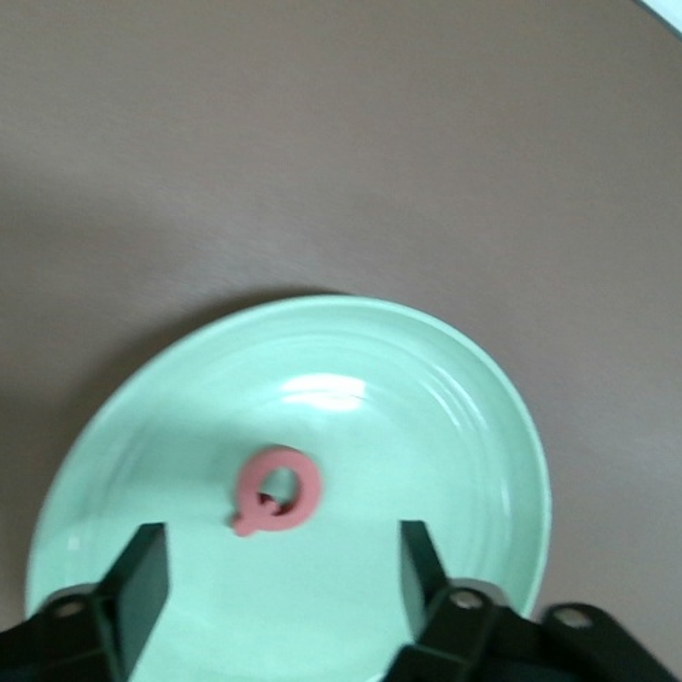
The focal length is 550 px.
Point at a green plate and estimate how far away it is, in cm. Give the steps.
Location: (415, 429)
Opposite edges: (51, 488), (547, 488)
Size in the image = 547 − 51 = 496 px
Physical size ≈ 18.3 cm
Distance = focal length × physical size ÷ size in the image = 550 × 18.3 ÷ 496 = 20.3 cm
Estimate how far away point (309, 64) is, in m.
0.20
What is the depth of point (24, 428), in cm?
18.2
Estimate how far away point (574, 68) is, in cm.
23.6
